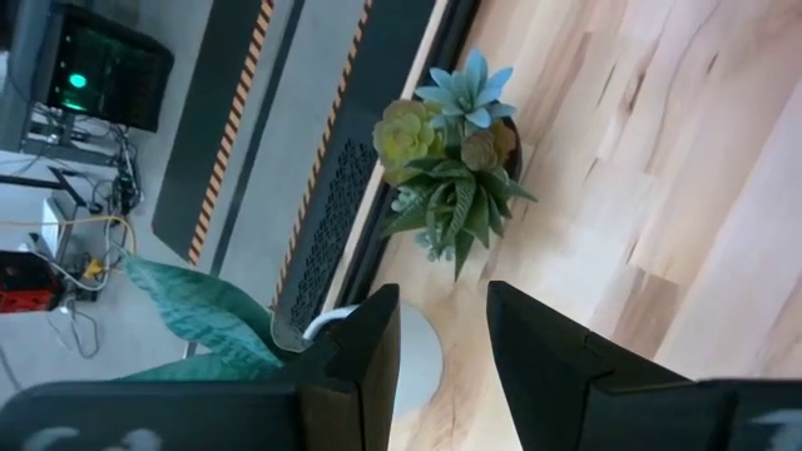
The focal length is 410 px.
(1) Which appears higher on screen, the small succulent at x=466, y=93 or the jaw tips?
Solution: the small succulent at x=466, y=93
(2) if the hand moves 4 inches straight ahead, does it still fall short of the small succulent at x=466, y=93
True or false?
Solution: true
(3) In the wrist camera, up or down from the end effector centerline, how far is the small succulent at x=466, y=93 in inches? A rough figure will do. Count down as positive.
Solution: -2
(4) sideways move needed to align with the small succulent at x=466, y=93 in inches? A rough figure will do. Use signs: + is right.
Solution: 1
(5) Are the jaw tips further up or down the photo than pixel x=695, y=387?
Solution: up
